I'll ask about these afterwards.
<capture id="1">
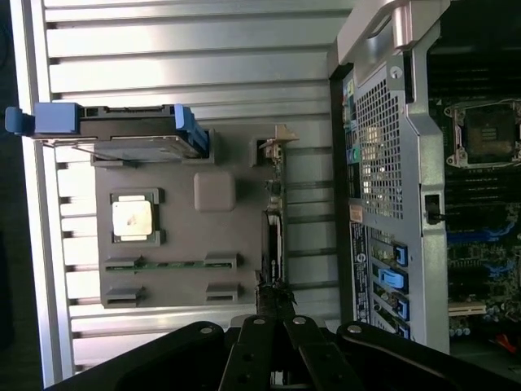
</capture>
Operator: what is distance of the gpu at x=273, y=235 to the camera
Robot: In camera coordinates, the gpu at x=273, y=235 has a depth of 0.292m.
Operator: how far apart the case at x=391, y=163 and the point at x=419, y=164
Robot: Between the case at x=391, y=163 and the point at x=419, y=164, the distance is 0.040m.
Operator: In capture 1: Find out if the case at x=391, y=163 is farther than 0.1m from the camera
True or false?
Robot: true
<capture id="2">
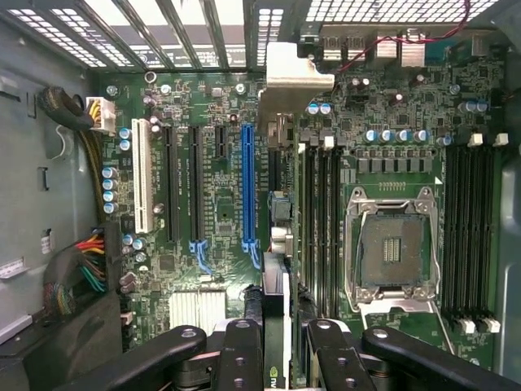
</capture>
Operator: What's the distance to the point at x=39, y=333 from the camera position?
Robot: The distance from the camera to the point at x=39, y=333 comes out to 0.166m.
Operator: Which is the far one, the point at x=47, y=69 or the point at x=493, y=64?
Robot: When the point at x=47, y=69 and the point at x=493, y=64 are compared by camera distance, the farther is the point at x=493, y=64.
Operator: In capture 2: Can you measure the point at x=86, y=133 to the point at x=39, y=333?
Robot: The distance of the point at x=86, y=133 from the point at x=39, y=333 is about 0.136m.
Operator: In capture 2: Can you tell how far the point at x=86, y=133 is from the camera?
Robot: The range from the camera to the point at x=86, y=133 is 0.233m.
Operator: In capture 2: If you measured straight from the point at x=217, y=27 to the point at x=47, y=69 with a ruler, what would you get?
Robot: The segment joining the point at x=217, y=27 and the point at x=47, y=69 has a length of 0.111m.
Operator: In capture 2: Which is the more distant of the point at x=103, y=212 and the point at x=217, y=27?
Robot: Comparing the point at x=103, y=212 with the point at x=217, y=27, the object at greater depth is the point at x=103, y=212.
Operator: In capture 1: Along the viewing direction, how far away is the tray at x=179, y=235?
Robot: The range from the camera to the tray at x=179, y=235 is 0.365m.
